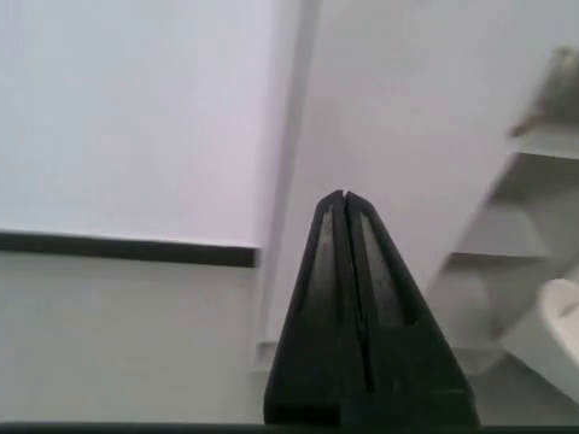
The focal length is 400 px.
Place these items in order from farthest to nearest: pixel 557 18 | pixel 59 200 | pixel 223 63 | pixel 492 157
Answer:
pixel 59 200 > pixel 223 63 > pixel 492 157 > pixel 557 18

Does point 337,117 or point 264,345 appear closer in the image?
point 337,117

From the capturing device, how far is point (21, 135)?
0.79 metres

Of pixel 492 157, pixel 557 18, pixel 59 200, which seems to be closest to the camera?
pixel 557 18

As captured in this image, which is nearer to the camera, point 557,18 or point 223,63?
point 557,18

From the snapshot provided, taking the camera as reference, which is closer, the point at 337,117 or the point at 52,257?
the point at 337,117

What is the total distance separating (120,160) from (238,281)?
41.7 cm

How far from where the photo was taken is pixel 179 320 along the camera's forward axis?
96.1 centimetres

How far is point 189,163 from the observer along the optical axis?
844 millimetres

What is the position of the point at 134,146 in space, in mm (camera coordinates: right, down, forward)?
(-315, -143, 813)

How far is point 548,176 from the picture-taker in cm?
72.8

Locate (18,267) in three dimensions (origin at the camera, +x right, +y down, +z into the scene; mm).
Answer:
(-675, 125, 1002)

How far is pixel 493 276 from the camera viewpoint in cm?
88.3

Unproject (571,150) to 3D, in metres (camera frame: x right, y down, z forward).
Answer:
(0.405, -0.097, 0.540)

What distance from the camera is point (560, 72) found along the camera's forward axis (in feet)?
1.42

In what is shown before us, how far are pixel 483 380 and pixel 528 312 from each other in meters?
0.31

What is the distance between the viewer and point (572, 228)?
0.66 meters

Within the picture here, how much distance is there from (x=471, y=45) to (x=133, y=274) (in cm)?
91.8

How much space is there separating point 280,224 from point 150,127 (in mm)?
388

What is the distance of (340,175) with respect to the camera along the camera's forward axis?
1.698 feet

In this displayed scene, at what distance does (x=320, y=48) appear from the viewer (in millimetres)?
403

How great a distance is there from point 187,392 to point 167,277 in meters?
0.30

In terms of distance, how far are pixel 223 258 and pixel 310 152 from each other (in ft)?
2.02
